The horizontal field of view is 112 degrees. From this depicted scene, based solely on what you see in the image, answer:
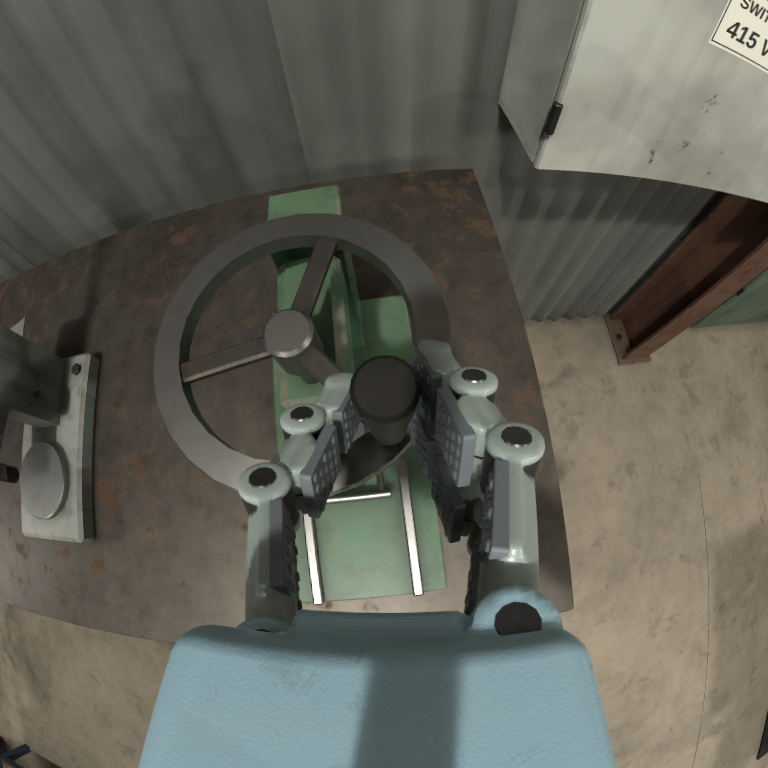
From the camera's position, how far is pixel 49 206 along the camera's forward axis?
0.55 meters

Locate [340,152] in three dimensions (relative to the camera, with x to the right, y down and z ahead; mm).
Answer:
(-80, -428, 638)

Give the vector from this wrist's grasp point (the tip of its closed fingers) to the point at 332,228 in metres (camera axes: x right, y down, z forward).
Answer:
(-0.032, -0.100, 0.075)

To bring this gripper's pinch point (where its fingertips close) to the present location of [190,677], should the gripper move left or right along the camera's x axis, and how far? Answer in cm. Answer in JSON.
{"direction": "left", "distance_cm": 2.9}

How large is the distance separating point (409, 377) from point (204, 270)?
0.17 m

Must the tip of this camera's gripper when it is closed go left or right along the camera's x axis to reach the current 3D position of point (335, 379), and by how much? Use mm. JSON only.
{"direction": "left", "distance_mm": 19}

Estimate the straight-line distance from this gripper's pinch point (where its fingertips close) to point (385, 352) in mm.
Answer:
343

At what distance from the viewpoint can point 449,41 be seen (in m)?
0.43

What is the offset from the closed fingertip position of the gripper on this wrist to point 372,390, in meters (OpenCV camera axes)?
(-0.005, -0.006, -0.027)

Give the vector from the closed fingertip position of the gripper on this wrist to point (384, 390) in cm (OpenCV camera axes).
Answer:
(-0.1, -0.6, -2.7)

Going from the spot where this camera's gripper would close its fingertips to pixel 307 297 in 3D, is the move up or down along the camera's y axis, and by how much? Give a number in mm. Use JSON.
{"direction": "up", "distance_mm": 55}

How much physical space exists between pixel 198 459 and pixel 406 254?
15.8cm

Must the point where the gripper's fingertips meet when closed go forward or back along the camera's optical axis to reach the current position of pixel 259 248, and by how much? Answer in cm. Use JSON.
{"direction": "forward", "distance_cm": 7.6}

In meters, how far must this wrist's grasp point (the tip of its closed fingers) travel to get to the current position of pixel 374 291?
0.41

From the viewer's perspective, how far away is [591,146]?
1.393ft

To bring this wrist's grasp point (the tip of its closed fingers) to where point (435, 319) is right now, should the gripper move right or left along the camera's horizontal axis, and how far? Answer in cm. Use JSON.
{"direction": "right", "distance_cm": 2.5}

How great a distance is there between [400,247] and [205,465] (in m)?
0.16

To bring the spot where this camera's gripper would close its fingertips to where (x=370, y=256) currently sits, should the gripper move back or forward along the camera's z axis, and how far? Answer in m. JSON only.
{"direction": "forward", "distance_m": 0.073}

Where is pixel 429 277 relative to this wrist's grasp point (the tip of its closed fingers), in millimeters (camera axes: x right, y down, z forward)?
(24, -66, 63)

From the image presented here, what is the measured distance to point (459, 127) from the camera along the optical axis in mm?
593
